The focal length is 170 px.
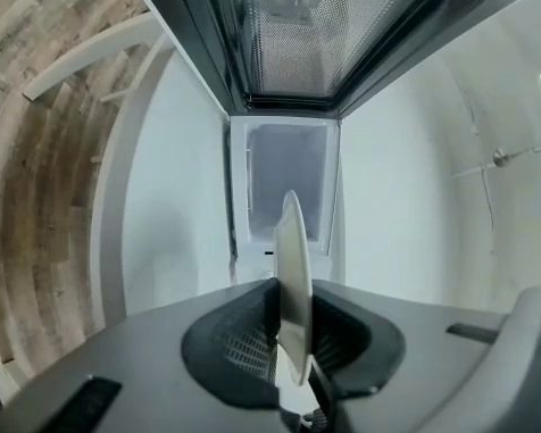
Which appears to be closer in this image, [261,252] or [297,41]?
[297,41]

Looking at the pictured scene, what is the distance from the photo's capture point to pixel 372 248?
1364 millimetres

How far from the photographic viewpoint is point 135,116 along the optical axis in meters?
0.107

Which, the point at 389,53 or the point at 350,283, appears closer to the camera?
the point at 389,53

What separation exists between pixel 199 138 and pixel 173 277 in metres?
0.185

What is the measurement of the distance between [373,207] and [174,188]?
157.5cm

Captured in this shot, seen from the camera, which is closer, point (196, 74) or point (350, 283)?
point (196, 74)

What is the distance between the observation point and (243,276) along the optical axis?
1.381 ft

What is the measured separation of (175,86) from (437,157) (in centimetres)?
243.0

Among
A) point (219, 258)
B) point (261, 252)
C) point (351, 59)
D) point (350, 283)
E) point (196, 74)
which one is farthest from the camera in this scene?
point (350, 283)

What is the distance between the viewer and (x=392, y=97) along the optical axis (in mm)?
1422

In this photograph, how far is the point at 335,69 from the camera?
158mm

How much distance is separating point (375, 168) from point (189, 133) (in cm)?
164.8

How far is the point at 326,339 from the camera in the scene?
0.269 ft

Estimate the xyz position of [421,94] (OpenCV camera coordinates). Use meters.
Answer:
(1.963, -1.545, 1.425)

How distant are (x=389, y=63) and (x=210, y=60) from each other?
0.623 feet

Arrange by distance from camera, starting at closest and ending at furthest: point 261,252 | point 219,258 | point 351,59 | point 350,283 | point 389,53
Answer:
point 389,53 → point 351,59 → point 219,258 → point 261,252 → point 350,283

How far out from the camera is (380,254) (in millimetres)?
1362

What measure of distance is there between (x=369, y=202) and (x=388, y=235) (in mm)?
354

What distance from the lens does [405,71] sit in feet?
0.370

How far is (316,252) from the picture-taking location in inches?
17.32

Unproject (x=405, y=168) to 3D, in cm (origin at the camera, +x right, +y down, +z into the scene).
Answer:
(134.9, -45.2, 139.0)

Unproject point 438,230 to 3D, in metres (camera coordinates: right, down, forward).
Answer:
(1.763, 0.197, 1.366)
